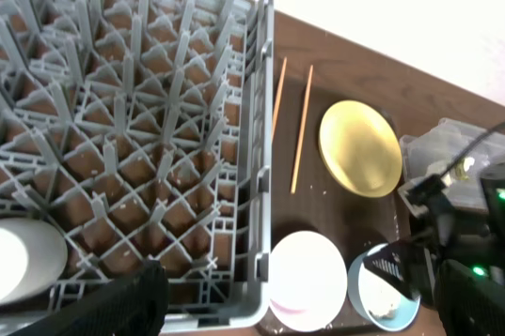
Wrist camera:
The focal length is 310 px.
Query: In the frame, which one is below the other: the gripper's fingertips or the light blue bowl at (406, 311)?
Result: the light blue bowl at (406, 311)
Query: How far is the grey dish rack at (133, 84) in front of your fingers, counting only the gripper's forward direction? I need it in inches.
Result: about 12.4 inches
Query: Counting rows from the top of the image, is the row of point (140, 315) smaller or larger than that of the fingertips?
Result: larger
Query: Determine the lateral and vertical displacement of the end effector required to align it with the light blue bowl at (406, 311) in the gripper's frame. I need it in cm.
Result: right: 16.8 centimetres and down: 32.9 centimetres
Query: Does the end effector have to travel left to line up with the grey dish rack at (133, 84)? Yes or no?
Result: yes
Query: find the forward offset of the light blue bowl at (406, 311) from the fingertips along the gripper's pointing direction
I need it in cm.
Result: about 25.3 centimetres
